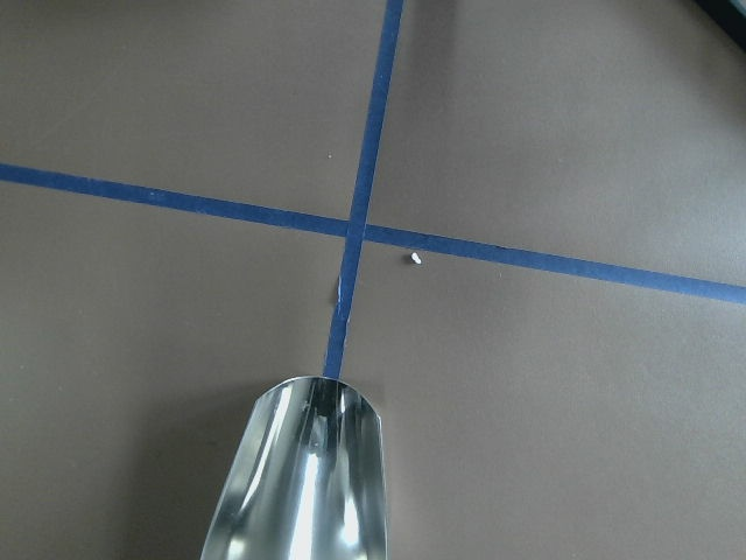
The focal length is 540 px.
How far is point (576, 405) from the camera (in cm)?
32.2
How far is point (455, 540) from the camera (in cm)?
31.8
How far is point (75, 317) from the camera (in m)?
0.318
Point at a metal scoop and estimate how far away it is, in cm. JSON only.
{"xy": [301, 498], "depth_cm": 29.0}
